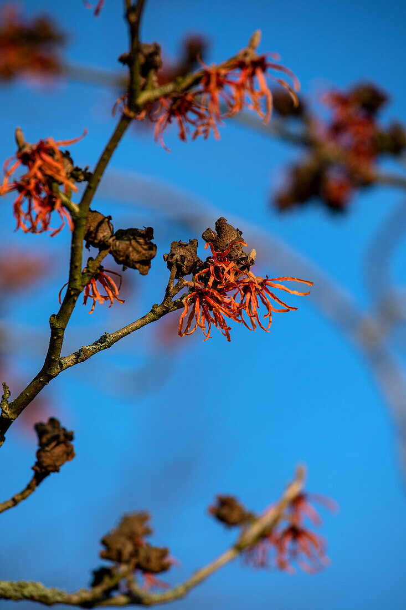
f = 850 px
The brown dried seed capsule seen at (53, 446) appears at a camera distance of 23.4 cm.
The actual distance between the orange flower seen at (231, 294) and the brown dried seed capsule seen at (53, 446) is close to 6.5 cm.
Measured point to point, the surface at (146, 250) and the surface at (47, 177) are 3.0 cm apart.
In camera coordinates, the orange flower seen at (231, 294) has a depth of 23.0 cm.
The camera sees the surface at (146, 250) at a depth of 20.9 cm.
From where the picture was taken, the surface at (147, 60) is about 20.3 cm away.
